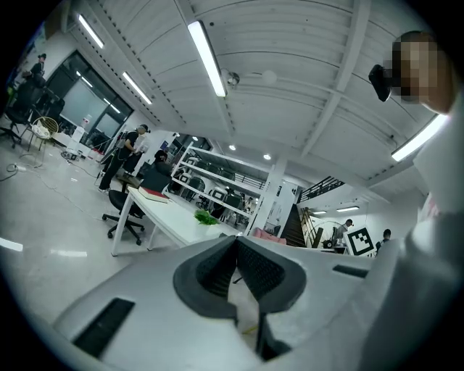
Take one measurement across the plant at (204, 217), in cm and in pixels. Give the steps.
True size ≈ 13.4 cm
Endpoints: (196, 210), (211, 224)
Size in the image = √((211 − 196)² + (224 − 210)²) = 21 px
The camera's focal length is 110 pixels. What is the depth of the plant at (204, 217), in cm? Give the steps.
Distance = focal length × true size / size in the image = 110 × 13.4 / 21 = 70.2 cm
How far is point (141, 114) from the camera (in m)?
3.05
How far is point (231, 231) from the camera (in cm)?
187.2
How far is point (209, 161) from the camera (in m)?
2.84
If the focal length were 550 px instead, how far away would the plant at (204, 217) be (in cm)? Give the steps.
Distance = focal length × true size / size in the image = 550 × 13.4 / 21 = 351.0 cm
